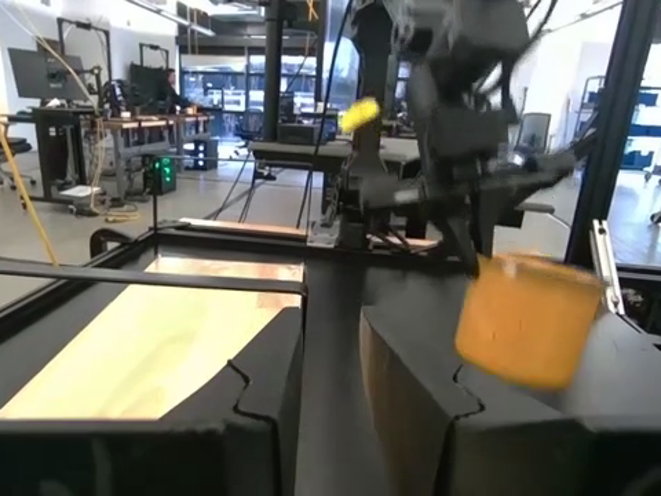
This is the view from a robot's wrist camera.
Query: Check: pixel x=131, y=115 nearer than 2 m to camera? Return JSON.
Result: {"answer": false}
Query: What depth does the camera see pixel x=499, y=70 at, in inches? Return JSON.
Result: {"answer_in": 15.3}
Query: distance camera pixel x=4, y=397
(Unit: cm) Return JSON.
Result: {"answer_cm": 36.1}
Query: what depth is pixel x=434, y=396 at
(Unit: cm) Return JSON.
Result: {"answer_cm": 6.6}
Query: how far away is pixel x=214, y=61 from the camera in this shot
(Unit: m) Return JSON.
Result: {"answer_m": 4.865}
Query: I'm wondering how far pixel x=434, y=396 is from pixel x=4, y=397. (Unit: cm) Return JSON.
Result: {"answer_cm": 43.4}
